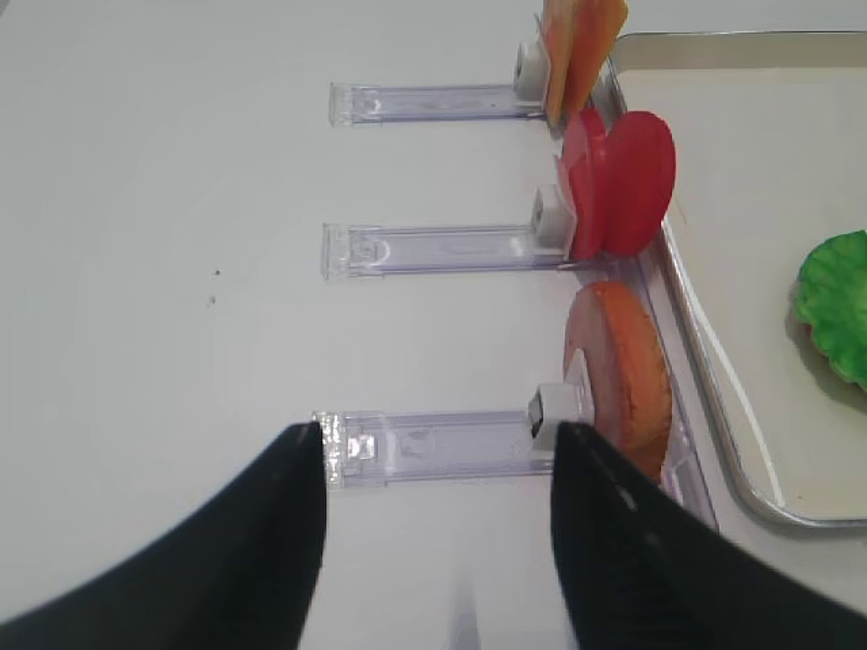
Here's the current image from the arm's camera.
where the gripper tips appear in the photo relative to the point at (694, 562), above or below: above
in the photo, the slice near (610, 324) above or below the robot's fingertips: above
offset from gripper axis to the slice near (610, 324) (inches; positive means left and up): (-2.7, -1.3)
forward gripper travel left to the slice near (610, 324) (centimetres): 13.3
